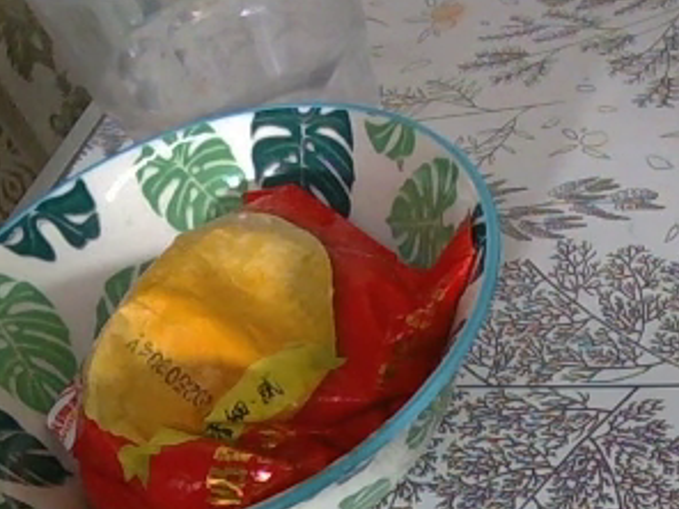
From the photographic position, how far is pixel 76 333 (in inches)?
8.78

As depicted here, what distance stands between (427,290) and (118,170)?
92 mm

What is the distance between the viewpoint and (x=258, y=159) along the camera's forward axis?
230 mm

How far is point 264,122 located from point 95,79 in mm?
46

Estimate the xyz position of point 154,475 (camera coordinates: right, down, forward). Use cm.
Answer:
(-3.4, 4.1, 17.0)

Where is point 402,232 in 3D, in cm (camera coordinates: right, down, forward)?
(1.5, -0.5, 21.1)

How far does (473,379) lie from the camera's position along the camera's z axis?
21.6cm

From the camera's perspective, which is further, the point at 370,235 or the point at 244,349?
the point at 370,235

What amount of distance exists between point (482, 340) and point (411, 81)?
136mm

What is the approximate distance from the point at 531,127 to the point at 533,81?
28mm

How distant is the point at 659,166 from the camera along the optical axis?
25.5 centimetres

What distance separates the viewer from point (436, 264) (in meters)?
0.184

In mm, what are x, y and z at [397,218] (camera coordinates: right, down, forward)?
(14, -8, 211)

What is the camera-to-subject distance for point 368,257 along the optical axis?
192mm

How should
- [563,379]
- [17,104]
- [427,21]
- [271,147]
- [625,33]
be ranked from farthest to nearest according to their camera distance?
[17,104]
[427,21]
[625,33]
[271,147]
[563,379]

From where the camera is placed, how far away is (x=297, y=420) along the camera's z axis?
0.176 metres

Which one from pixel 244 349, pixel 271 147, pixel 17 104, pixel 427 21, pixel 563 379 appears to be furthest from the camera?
pixel 17 104

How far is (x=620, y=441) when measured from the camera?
0.619ft

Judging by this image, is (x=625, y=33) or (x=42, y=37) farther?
(x=42, y=37)

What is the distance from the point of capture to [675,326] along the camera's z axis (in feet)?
0.684

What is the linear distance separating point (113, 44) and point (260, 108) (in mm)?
36

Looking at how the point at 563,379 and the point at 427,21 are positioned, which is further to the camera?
the point at 427,21

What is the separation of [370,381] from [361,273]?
0.077ft
